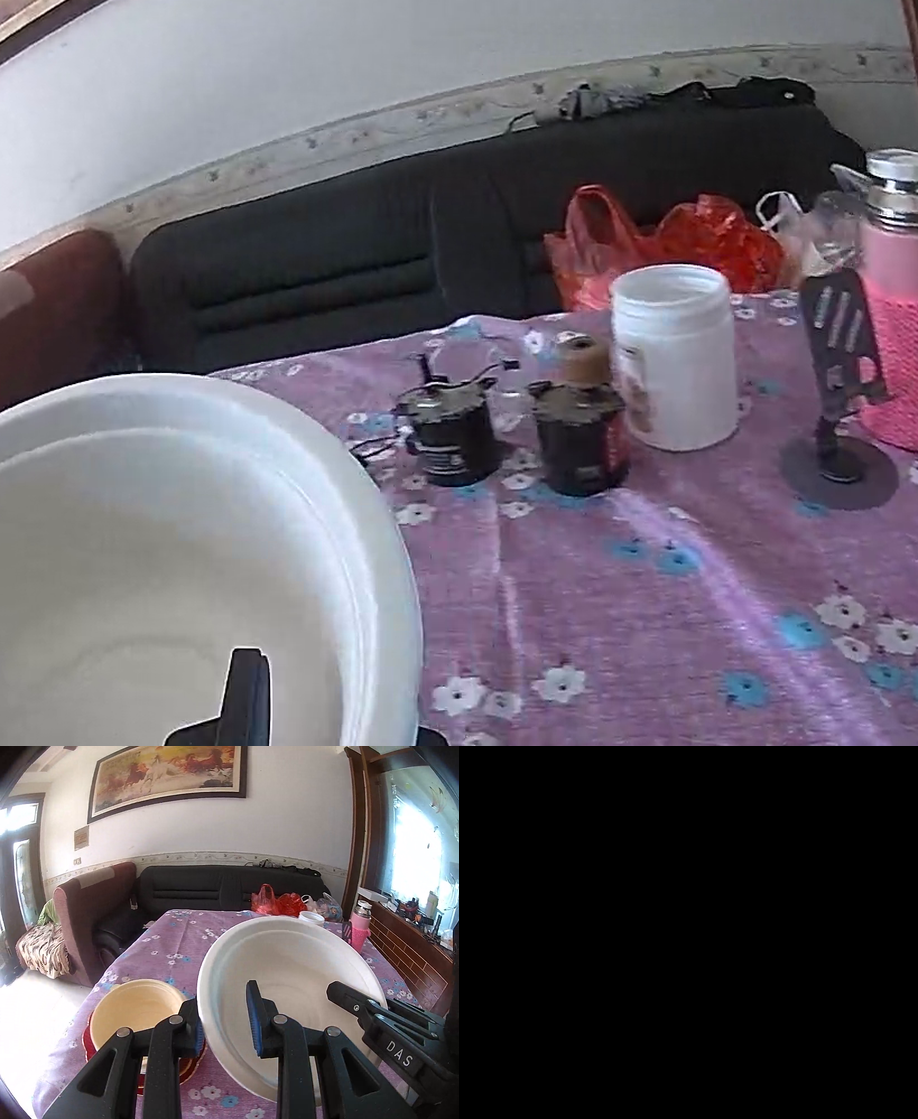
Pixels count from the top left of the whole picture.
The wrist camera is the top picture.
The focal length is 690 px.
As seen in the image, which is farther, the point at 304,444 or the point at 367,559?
the point at 304,444

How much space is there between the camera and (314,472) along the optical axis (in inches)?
4.69

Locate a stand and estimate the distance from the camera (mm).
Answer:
(843, 379), 374 mm

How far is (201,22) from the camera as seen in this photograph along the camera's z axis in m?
1.589

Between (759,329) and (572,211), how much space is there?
0.619 m

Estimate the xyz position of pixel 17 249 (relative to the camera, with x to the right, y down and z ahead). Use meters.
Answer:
(-1.407, -0.467, 1.907)

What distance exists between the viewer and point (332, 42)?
160.9cm

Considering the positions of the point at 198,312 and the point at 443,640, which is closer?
the point at 443,640

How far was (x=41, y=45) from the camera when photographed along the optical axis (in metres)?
1.614

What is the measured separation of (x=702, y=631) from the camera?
314mm

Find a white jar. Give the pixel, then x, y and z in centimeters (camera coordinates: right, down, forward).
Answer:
(680, 357), at (14.4, -1.4, 43.0)

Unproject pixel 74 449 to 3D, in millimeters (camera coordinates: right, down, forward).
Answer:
(-91, 16, 144)

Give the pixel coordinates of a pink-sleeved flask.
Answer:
[915,323]

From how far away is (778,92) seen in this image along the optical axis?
1412mm

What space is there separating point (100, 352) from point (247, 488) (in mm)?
1778

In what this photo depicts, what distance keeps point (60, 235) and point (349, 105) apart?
1.012m

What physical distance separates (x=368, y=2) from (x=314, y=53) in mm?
198

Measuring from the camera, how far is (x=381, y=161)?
1.721 metres

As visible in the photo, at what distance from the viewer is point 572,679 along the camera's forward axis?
0.302m

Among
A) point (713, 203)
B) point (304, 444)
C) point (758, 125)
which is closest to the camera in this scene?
point (304, 444)
